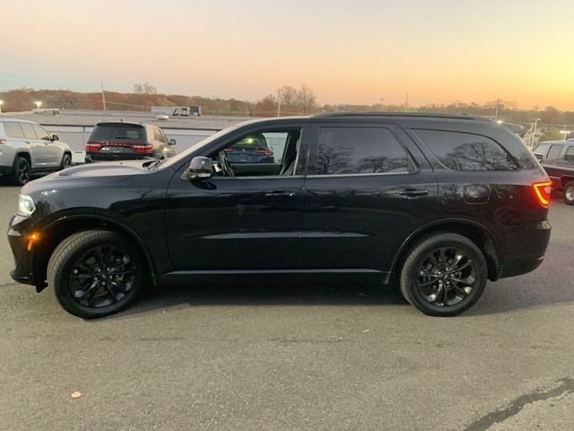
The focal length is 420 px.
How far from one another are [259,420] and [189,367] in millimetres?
759

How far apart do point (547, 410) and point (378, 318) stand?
1.50m

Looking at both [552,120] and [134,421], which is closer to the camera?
[134,421]

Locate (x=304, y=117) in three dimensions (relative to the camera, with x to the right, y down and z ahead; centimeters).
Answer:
(16, -93, 395)

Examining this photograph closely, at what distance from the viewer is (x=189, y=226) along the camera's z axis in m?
3.68

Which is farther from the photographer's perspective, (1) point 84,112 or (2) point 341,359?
(1) point 84,112

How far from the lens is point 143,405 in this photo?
8.54 ft

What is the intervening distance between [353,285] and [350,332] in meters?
1.12

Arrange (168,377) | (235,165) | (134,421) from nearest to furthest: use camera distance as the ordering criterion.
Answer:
(134,421)
(168,377)
(235,165)

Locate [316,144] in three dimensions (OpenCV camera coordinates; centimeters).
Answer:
(27, -65, 381)

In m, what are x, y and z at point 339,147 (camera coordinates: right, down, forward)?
(0.48, -0.62, 3.82)

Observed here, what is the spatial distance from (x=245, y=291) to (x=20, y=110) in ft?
186

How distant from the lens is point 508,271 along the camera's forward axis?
4.02 meters

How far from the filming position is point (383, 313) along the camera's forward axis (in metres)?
3.98

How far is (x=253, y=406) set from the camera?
262cm

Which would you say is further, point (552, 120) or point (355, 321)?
point (552, 120)

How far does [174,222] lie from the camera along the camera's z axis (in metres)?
3.67

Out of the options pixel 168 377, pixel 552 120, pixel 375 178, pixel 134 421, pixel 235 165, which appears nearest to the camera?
pixel 134 421

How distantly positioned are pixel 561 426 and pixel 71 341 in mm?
3458

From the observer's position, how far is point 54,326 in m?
3.56

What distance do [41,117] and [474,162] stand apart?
1458 inches

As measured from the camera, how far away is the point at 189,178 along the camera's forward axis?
12.0 feet

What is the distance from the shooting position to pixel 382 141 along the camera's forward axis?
3855 mm
